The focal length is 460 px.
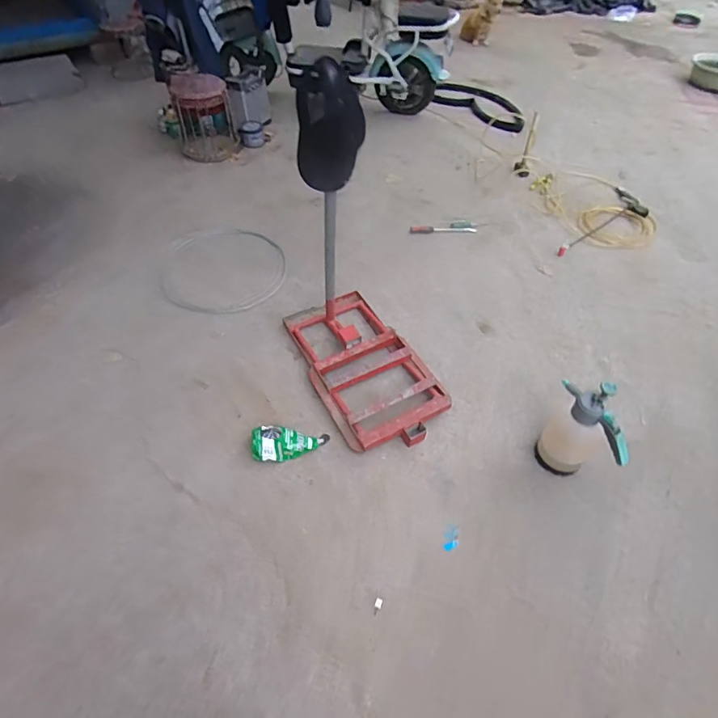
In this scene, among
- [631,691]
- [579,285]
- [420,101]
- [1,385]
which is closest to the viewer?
[631,691]

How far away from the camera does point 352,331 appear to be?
4.958ft

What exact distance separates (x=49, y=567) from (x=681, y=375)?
180.4 centimetres

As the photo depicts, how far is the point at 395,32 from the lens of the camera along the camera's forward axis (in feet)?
7.432

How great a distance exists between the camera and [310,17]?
2.328 m

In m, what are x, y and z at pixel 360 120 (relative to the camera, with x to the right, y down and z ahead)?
(0.003, -0.557, 1.070)

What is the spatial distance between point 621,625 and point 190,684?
36.91 inches

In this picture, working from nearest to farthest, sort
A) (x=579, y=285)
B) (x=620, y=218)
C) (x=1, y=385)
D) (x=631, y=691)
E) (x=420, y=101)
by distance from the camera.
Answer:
(x=631, y=691), (x=1, y=385), (x=579, y=285), (x=620, y=218), (x=420, y=101)

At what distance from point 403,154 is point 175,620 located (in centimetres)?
210.9

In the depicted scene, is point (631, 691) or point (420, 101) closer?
point (631, 691)

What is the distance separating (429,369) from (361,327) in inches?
10.66

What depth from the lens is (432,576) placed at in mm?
1102

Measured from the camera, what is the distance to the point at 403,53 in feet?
7.628

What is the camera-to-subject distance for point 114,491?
119.1 cm

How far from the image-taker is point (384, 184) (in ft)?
6.807

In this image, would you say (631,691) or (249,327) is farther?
(249,327)

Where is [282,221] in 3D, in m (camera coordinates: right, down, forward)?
(-0.327, -0.590, 1.958)

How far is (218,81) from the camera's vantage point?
2.149 metres

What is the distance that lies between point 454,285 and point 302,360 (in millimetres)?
677

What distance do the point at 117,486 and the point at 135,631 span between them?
1.172ft

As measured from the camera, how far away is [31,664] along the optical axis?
0.952 m

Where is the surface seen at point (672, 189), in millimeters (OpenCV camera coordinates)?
(1460, -789, 2133)

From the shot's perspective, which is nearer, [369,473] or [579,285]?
[369,473]
